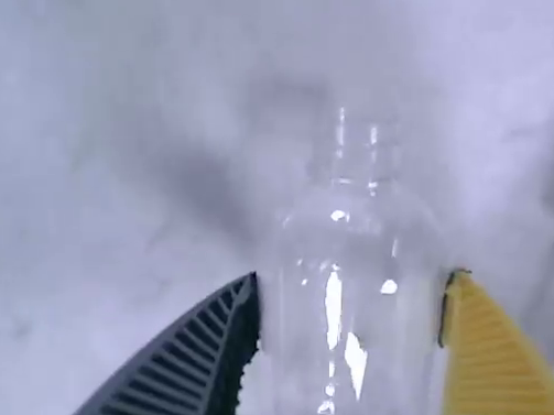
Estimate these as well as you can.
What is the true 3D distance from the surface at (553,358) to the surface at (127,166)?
about 5 inches
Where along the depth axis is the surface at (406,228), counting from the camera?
about 5 inches
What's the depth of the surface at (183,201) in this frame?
about 5 inches
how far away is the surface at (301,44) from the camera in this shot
about 4 inches
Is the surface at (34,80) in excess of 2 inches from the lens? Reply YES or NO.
YES
